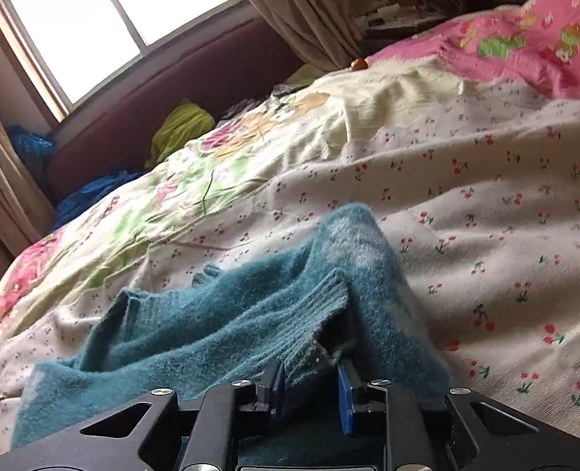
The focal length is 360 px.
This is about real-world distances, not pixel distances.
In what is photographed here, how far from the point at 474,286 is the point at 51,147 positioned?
236.5cm

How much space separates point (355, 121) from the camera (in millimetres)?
486

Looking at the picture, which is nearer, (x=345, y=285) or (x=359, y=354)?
(x=359, y=354)

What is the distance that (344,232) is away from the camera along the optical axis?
0.235m

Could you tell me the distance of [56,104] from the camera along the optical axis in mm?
1879

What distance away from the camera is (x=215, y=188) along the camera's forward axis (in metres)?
0.550

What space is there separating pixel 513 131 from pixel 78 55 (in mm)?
2441

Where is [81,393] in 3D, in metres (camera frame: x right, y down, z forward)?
(-0.194, 0.137, 0.269)

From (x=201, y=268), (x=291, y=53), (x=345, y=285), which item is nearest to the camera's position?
(x=345, y=285)

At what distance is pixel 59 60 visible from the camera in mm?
1807

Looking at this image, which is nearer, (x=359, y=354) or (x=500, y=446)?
(x=500, y=446)

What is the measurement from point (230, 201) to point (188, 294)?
0.604 feet

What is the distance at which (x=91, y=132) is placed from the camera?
181.8cm

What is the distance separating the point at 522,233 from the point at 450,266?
6.1cm

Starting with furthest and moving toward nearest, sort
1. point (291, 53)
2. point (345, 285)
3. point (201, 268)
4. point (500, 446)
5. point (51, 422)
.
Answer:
point (291, 53) > point (201, 268) > point (51, 422) > point (345, 285) > point (500, 446)

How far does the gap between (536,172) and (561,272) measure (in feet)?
0.424

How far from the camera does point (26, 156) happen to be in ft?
5.812

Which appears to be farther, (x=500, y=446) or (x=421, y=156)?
(x=421, y=156)

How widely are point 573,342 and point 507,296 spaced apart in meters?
0.051

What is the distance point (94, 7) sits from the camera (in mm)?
1693

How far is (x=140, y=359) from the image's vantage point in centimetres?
28.7

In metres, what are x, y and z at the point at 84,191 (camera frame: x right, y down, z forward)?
(-1.091, -0.260, 1.711)

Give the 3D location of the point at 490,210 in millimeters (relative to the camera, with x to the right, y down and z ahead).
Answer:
(155, -23, 252)
